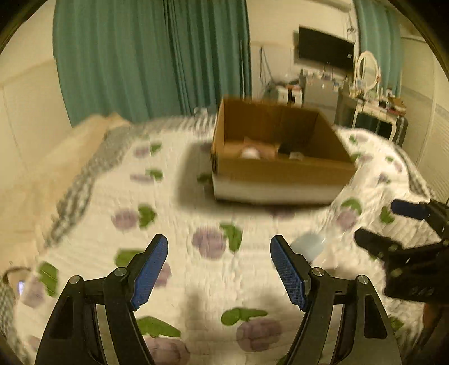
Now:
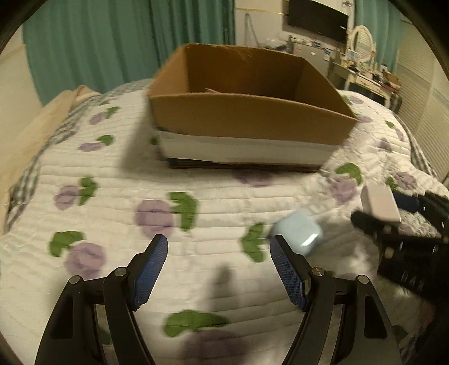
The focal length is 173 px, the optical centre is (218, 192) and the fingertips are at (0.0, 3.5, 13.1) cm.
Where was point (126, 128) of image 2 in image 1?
[173, 164]
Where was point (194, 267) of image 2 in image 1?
[241, 278]
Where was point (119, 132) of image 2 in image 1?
[166, 167]
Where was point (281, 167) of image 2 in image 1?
[300, 204]
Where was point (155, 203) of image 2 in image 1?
[209, 230]
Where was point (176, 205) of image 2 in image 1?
[224, 232]
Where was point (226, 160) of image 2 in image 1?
[262, 199]
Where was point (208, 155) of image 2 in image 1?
[250, 195]
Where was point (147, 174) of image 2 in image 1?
[199, 206]
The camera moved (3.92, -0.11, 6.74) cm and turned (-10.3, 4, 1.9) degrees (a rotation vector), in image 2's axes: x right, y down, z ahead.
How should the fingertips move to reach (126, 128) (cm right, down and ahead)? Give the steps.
Same point in image 1: (173, 164)
Lens distortion: too large to triangulate
Depth by eye ≈ 25.0 cm
Right of the camera ≈ -15.5 cm
Down from the camera ≈ -10.9 cm
From the fingertips = (right, down, depth) - fingertips = (-15.5, -10.9, 25.0) - (0.0, 3.5, 13.1) = (-15.5, -14.4, 11.9) cm
Between the fingers? no
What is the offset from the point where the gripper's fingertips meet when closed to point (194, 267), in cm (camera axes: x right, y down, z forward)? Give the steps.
Same point in image 1: (241, 278)
Lens distortion: too large to triangulate
Depth by eye ≈ 14.9 cm
Right of the camera ≈ -2.2 cm
Down from the camera ≈ 7.0 cm
From the fingertips = (right, down, depth) - fingertips = (-2.2, 7.0, 14.9) - (0.0, 3.5, 13.1) = (-2.2, 3.5, 1.8) cm
Between the fingers? no
